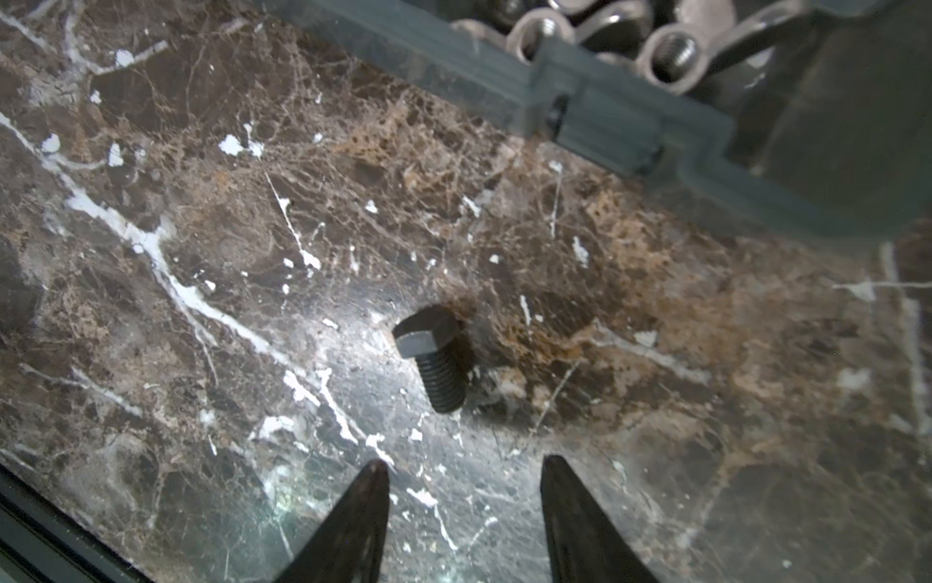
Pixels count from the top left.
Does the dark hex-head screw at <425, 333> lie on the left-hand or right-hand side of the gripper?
I'm going with left.

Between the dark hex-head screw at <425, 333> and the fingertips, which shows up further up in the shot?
The dark hex-head screw at <425, 333> is further up in the shot.

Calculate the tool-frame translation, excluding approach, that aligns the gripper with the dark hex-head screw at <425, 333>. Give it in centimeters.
Go 1.2 cm left and 2.9 cm up.

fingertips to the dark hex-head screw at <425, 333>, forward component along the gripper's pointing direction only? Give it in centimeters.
The dark hex-head screw at <425, 333>: 2.6 cm.

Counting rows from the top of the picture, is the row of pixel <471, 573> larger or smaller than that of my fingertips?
The row number is larger for pixel <471, 573>.

